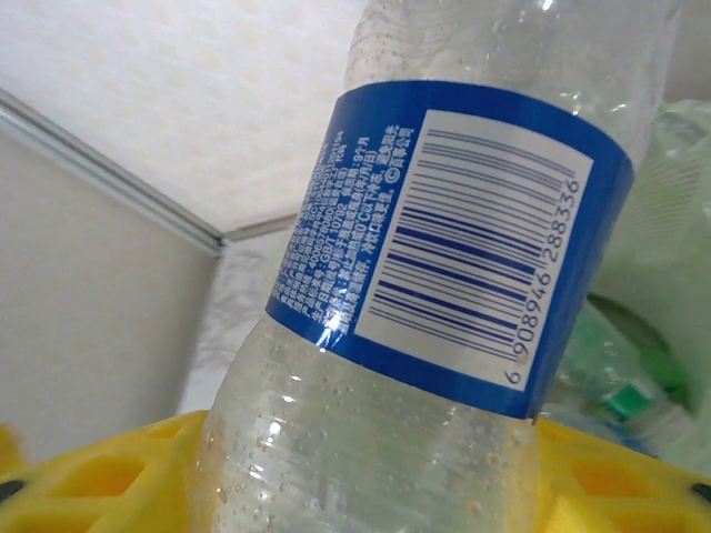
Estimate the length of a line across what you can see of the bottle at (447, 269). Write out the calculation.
True span ≈ 5.0 cm
Endpoints: (296, 224), (578, 308)
Apparent span = √((578 - 296)² + (308 - 224)²) = 294 px
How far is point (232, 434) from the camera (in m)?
0.070
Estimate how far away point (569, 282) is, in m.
0.069
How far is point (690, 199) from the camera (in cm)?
21.2
